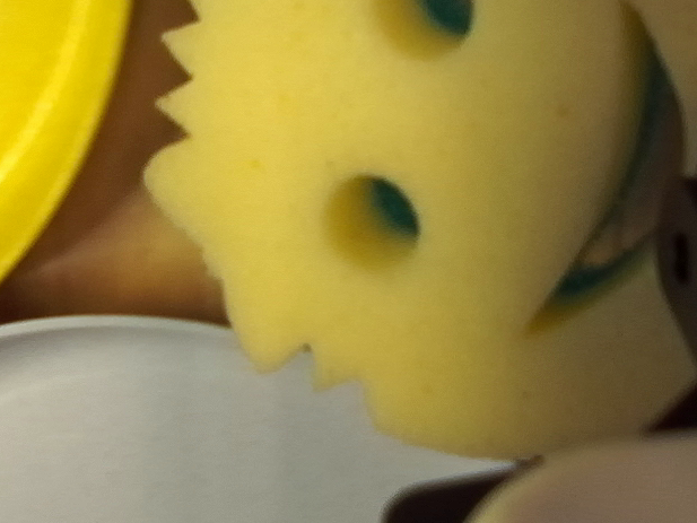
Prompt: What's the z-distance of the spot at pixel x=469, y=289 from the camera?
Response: Approx. 17.2 cm.

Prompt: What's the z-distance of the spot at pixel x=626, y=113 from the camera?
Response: Approx. 15.9 cm.

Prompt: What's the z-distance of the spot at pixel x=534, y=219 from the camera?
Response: Approx. 16.6 cm.

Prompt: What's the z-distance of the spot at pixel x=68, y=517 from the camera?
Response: Approx. 29.3 cm.

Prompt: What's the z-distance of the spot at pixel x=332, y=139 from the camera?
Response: Approx. 17.1 cm.

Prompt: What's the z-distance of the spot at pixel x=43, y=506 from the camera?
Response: Approx. 29.3 cm.

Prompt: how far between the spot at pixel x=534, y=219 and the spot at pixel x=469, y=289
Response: Approx. 1.4 cm.

